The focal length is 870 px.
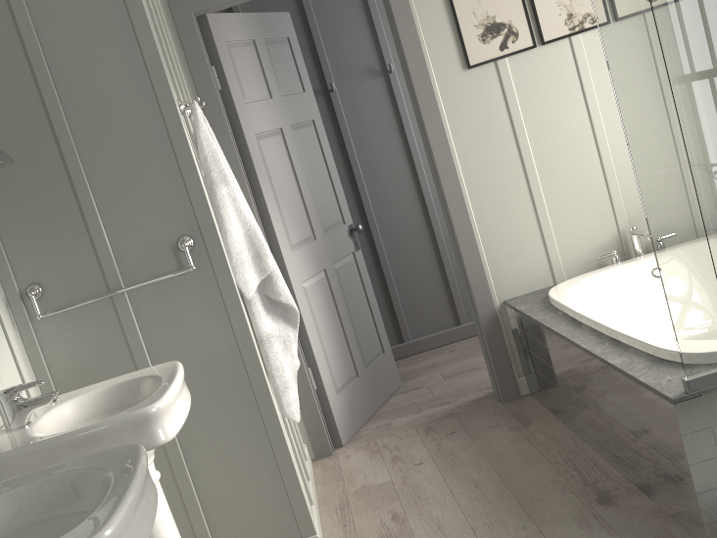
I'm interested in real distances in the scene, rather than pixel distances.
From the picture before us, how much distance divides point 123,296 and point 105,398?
417 mm

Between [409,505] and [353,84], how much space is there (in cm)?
275

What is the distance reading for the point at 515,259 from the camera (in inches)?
161

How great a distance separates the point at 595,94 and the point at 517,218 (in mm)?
634

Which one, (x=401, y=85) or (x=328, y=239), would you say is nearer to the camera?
(x=328, y=239)

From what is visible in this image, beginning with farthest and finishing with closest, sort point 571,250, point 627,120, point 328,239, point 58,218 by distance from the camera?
1. point 328,239
2. point 571,250
3. point 58,218
4. point 627,120

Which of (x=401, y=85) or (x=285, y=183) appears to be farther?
(x=401, y=85)

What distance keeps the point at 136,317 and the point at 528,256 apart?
76.5 inches

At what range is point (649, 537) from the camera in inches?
105

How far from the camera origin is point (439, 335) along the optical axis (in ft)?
17.7

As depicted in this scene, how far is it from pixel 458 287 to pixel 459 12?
196cm

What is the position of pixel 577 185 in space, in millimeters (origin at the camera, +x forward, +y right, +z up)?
(4065, 984, 375)

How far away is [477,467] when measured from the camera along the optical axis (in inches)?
137

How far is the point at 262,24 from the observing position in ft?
14.0

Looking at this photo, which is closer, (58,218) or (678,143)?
(678,143)

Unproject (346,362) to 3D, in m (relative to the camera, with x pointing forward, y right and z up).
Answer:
(4.34, -0.06, -0.47)

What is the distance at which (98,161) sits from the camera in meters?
2.83

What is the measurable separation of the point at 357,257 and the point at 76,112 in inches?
84.2

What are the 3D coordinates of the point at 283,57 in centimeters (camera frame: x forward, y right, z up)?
(440, -38, 107)

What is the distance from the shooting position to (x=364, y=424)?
438 centimetres

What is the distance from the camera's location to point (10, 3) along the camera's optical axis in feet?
8.97

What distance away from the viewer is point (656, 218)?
2304 millimetres

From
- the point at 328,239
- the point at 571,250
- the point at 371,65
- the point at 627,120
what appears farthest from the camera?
the point at 371,65
